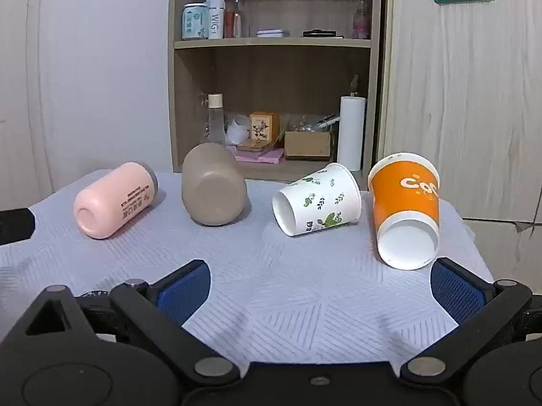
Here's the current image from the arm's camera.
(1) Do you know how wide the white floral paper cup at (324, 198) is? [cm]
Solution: 6.1 centimetres
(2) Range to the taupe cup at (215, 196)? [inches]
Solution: 15.2 inches
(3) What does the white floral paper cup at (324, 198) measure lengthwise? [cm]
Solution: 10.0 centimetres
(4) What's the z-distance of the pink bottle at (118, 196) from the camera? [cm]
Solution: 35.9 centimetres
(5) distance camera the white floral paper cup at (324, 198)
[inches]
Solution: 15.3 inches
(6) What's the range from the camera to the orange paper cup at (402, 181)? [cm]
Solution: 38.4 centimetres
